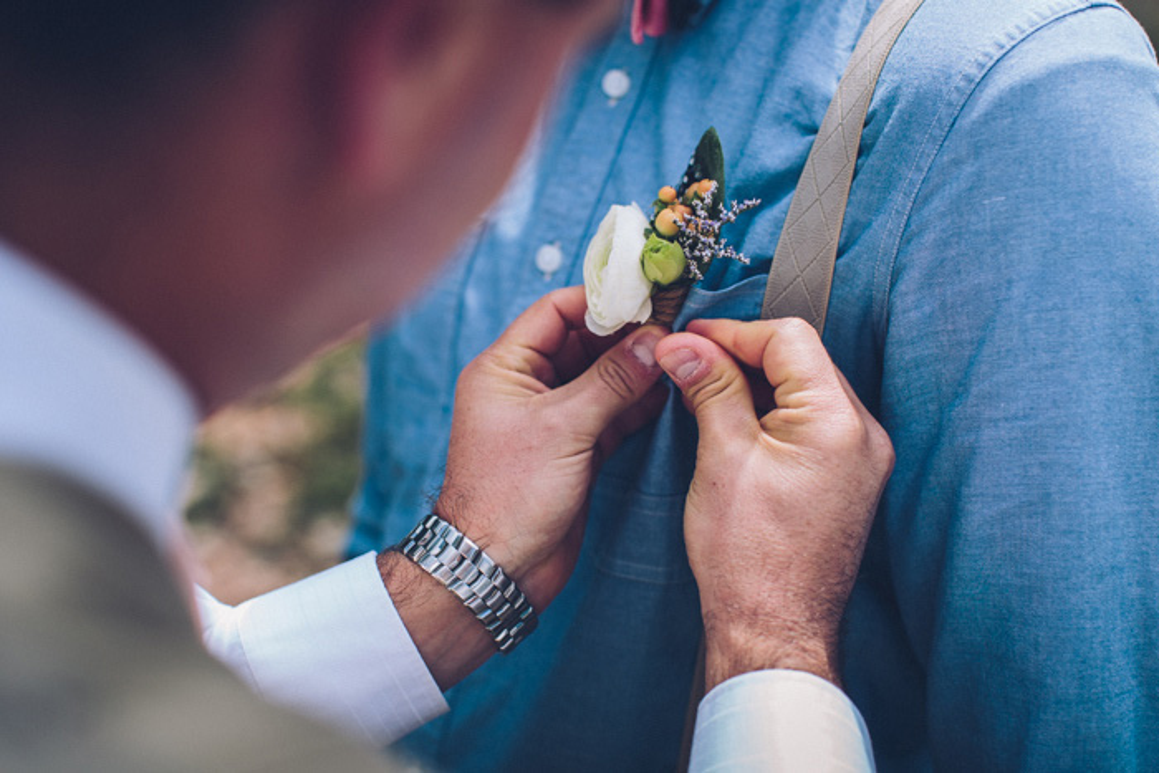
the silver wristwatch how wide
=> 2.2 cm
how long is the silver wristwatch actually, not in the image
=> 7.0 cm
